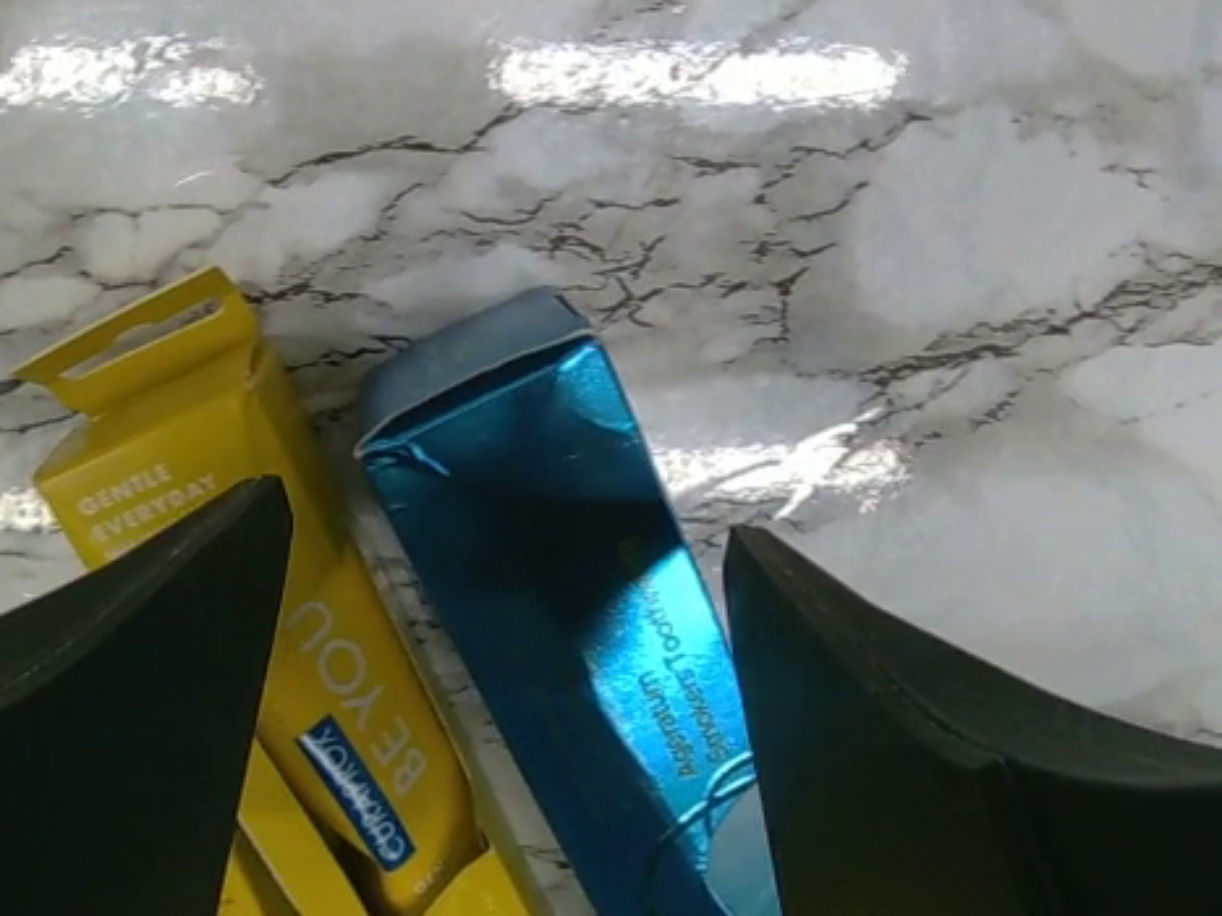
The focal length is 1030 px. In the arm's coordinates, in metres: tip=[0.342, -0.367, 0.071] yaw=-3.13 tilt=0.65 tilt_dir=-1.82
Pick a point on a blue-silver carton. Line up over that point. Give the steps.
Blue-silver carton: pixel (501, 451)
Spot straight below the gripper: (493, 548)
Offset right in the picture: about 0.001 m
Offset up in the picture: about 0.015 m
Picture right, in the arm's axes = (cos(yaw), sin(yaw)) = (cos(-3.13), sin(-3.13)) = (-1.000, -0.012)
Picture up, in the arm's axes = (-sin(yaw), cos(yaw)) = (0.012, -1.000)
Move = offset right * picture right + offset up * picture up = 0.001 * (-1.000, -0.012) + 0.015 * (0.012, -1.000) = (-0.001, -0.015) m
Goal = tip + move = (0.342, -0.367) + (-0.001, -0.015) = (0.341, -0.382) m
Distance to move = sqrt((-0.001)^2 + (-0.015)^2) = 0.015 m
Lined up before moving (within 0.02 m)? 0.015 < 0.02, so yes
